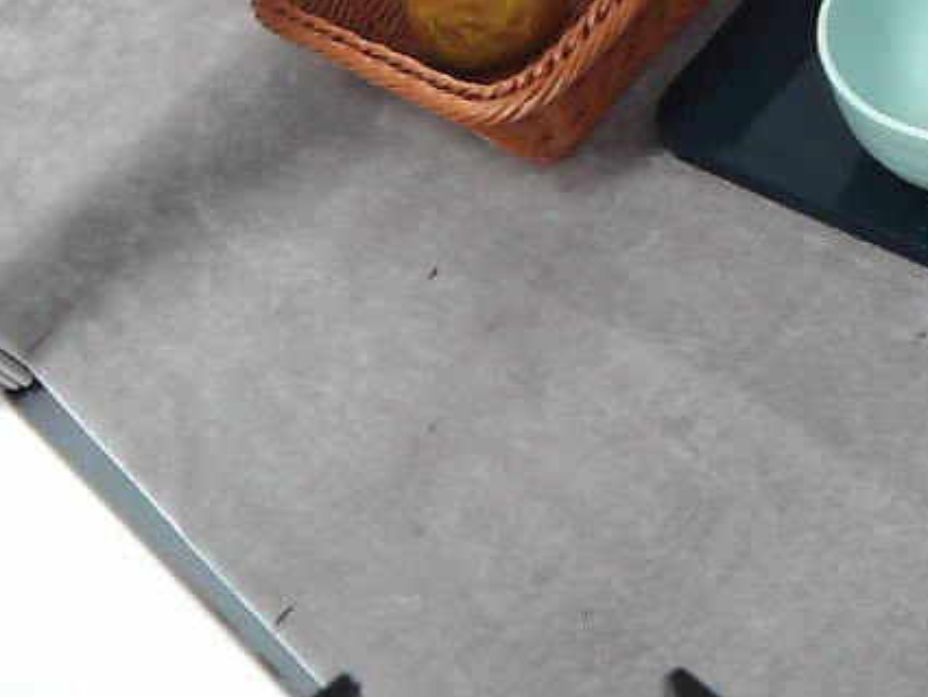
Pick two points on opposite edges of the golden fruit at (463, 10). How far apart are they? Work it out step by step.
True span: about 6.9 cm
Edge pixels: (409, 10), (564, 10)
Span in pixels = 564 - 409 = 155 px
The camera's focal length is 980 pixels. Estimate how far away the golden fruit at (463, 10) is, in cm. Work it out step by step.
Distance = focal length * true span / span in pixels = 980 * 6.9 / 155 = 43.6 cm
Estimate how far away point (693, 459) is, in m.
0.344
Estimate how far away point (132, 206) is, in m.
0.516
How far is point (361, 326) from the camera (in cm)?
42.6
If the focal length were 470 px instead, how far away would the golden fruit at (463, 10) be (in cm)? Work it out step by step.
Distance = focal length * true span / span in pixels = 470 * 6.9 / 155 = 20.9 cm
